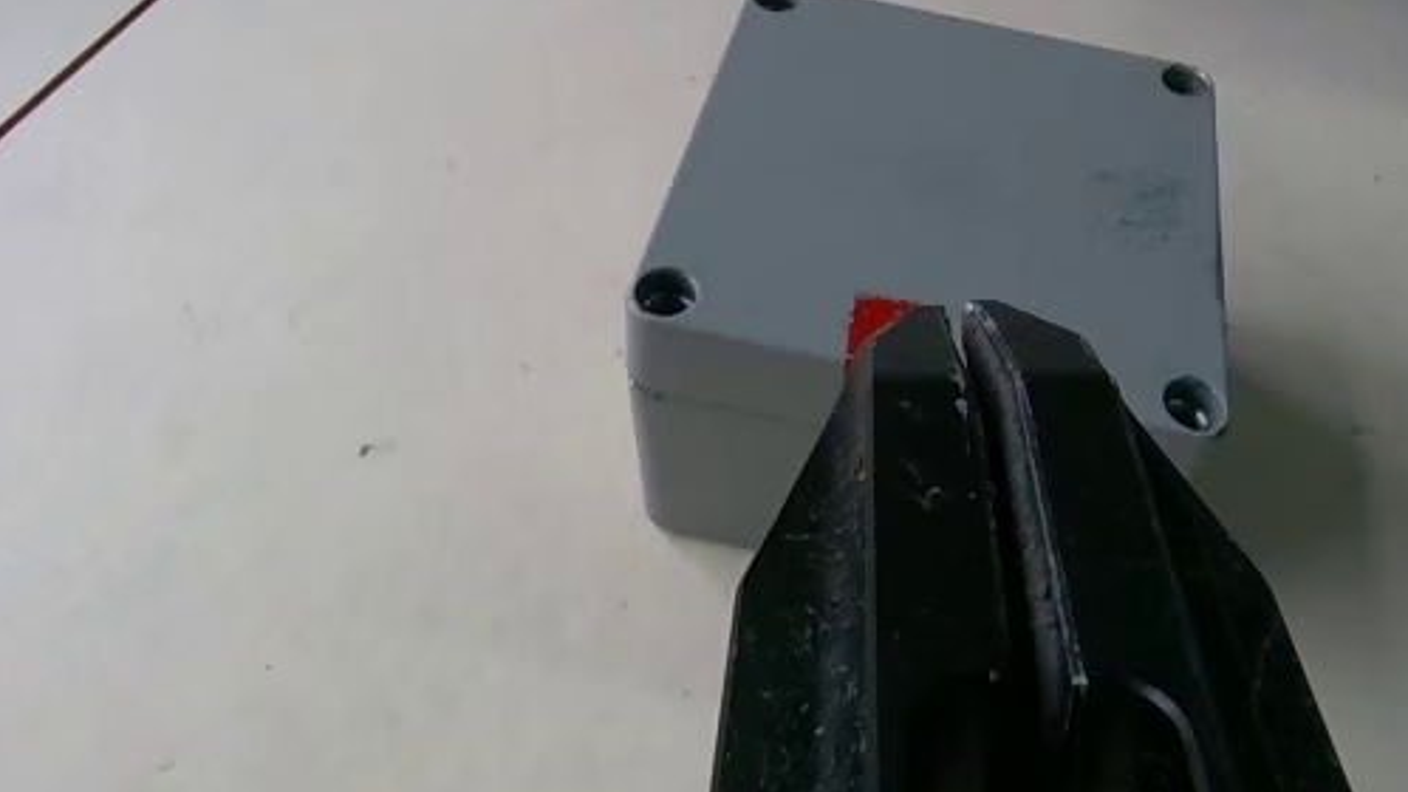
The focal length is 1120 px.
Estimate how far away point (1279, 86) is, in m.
0.270
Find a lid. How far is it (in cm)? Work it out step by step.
Position in the image: (962, 173)
Edges: (673, 178), (1219, 287)
Size in the image = sqrt((1219 - 673)**2 + (287 - 178)**2) = 557 px
Real size ~ 7.7 cm
Distance = focal length * real size / size in the image = 1120 * 7.7 / 557 = 15.5 cm
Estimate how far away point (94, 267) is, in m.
0.199
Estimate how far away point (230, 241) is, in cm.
20.6
